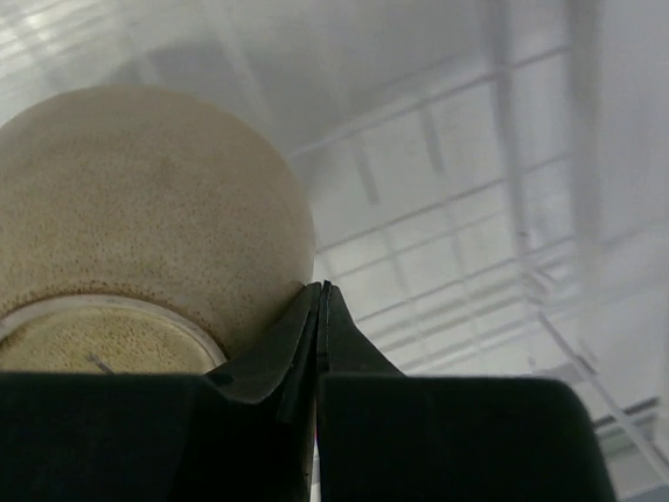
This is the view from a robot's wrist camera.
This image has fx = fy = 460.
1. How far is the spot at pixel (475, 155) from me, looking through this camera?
21.9 centimeters
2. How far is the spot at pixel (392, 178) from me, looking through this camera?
21.8 centimeters
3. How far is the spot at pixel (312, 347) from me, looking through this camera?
9.7 centimeters
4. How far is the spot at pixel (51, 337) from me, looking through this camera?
10.5 centimeters
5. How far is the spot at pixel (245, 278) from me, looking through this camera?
12.1 centimeters
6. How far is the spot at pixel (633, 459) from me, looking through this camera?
40.5 centimeters
